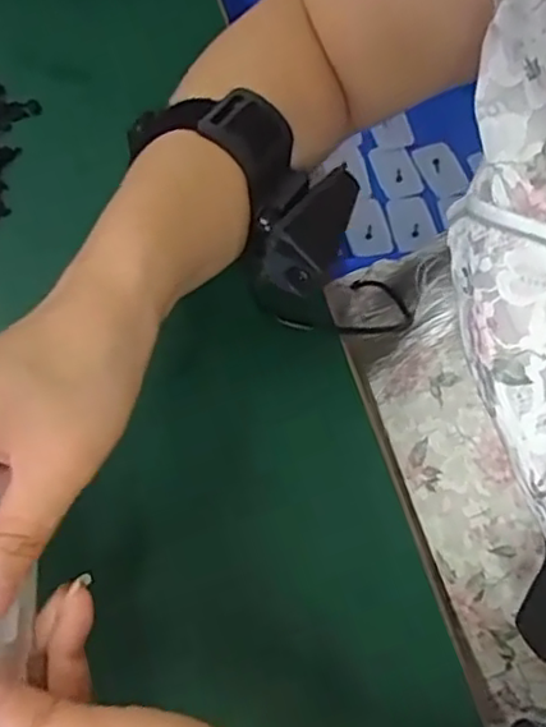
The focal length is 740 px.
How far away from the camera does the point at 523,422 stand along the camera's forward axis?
0.27m

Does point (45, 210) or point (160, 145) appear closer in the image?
point (160, 145)

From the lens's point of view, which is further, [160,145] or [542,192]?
[160,145]

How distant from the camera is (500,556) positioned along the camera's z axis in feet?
1.13

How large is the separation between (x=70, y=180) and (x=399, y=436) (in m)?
0.22

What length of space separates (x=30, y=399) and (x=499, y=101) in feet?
0.62

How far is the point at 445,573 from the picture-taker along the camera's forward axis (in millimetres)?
361

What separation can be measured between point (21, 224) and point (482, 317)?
24.4 cm

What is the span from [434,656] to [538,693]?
89 mm

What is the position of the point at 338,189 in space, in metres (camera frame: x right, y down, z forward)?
(0.028, -0.078, 0.339)

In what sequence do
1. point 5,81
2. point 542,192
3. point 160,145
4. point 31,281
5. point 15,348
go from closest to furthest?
point 15,348 → point 542,192 → point 160,145 → point 31,281 → point 5,81

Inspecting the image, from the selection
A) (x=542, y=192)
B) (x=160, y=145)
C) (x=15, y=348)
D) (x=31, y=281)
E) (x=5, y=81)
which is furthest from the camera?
(x=5, y=81)

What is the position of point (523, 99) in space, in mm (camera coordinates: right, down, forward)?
(85, -90, 264)

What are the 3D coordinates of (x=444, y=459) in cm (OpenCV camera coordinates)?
(8.2, 4.7, 36.2)

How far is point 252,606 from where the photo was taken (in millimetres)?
316

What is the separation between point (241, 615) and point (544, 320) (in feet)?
0.56

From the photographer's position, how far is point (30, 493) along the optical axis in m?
0.23

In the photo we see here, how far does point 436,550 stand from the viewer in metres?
0.36

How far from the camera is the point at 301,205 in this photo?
32.2 centimetres

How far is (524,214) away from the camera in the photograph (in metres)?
0.26

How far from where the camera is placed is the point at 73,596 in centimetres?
24.5

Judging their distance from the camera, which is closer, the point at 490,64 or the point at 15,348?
the point at 15,348

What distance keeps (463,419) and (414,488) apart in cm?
4.3
